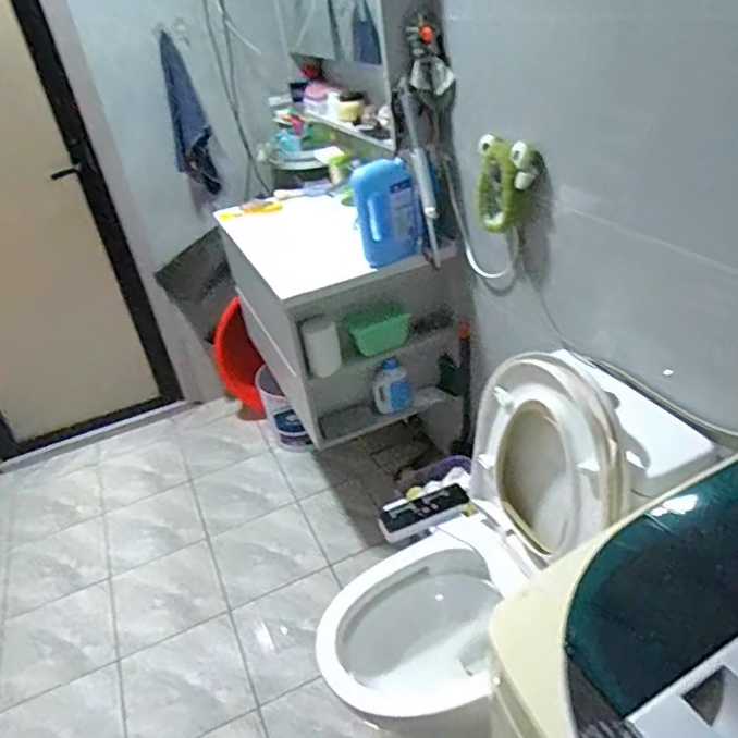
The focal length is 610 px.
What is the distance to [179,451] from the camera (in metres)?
2.190

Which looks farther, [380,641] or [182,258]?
[182,258]

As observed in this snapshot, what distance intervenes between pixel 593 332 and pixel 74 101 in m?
1.592

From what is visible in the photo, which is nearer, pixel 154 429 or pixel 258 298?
pixel 258 298

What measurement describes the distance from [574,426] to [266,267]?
44.98 inches

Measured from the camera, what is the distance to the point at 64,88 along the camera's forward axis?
1.738m

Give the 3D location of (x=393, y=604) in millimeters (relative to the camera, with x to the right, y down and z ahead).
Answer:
(49, 475, 1231)

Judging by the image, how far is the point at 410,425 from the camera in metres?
1.926

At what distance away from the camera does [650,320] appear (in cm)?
102.6

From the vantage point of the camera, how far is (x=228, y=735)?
4.515ft

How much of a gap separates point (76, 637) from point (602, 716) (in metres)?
1.515

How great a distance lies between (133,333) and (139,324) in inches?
2.47

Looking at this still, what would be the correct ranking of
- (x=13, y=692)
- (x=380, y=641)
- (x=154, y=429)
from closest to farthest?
1. (x=380, y=641)
2. (x=13, y=692)
3. (x=154, y=429)

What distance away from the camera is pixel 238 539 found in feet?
6.060

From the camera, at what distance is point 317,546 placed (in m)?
1.773

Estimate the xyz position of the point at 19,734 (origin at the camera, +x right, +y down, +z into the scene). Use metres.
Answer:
(-0.817, 0.853, 1.427)

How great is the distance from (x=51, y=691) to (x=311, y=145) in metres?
1.659

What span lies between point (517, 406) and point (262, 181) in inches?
51.52

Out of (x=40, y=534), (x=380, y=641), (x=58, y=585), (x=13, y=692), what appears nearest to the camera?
(x=380, y=641)

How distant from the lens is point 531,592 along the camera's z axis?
0.638 metres

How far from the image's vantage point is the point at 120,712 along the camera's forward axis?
1.433m

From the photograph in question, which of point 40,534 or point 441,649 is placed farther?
point 40,534

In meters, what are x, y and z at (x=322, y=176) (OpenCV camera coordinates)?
(-0.145, -0.603, 1.919)
